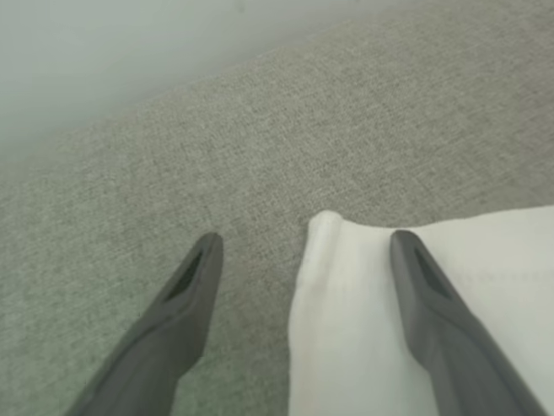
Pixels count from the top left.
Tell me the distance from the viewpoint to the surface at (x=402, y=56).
I'd estimate 153 mm.
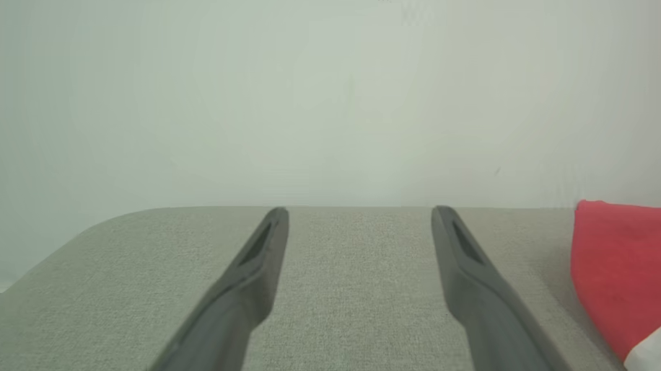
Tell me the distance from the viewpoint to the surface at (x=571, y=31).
I'd estimate 532 mm.
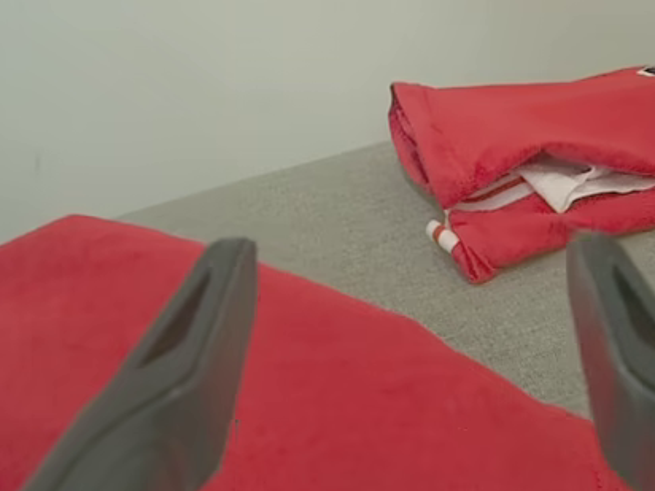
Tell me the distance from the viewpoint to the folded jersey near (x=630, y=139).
I'd estimate 335 mm.
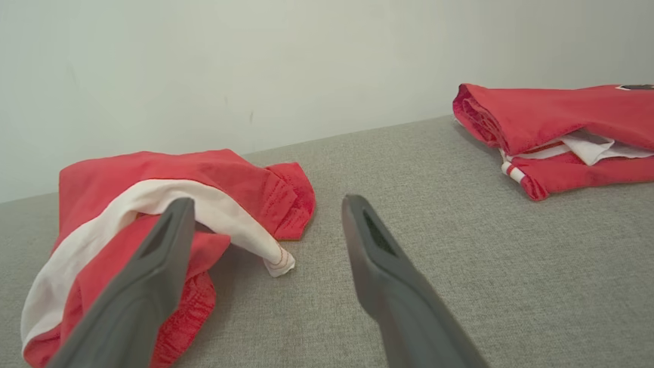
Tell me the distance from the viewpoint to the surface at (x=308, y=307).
I'd estimate 220 mm.
